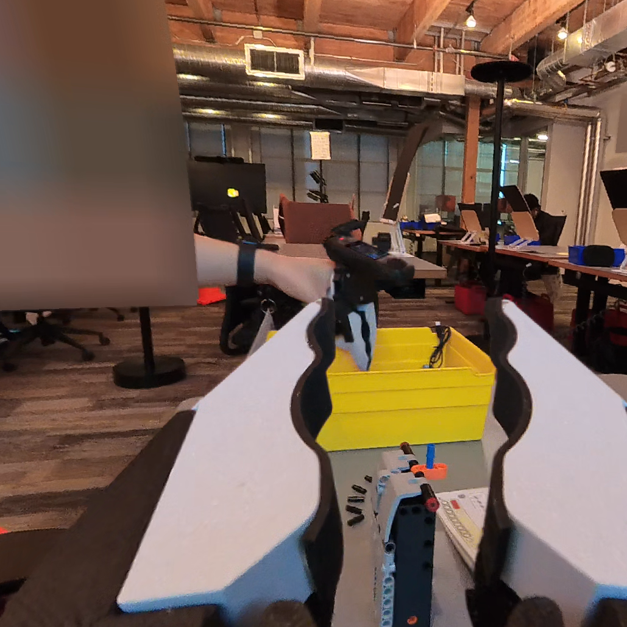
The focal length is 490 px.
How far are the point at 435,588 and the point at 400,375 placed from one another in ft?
0.80

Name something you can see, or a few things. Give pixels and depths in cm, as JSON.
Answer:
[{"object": "bin", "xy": [404, 398], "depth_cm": 55.8}, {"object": "booklet", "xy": [462, 519], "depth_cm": 42.1}]

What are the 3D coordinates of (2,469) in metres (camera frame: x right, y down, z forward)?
(-1.122, 0.615, 2.132)

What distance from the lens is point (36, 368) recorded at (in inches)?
133.52

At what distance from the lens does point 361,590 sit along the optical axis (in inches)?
14.03

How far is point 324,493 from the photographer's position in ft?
0.25

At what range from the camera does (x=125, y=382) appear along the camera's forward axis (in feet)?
9.75

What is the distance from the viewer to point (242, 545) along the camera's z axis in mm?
70

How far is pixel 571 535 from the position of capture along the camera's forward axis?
6.1 cm

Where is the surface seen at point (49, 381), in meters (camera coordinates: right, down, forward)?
(-1.406, 0.420, 3.148)

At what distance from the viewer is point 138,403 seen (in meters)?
2.73

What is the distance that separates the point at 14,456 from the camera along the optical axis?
87.89 inches
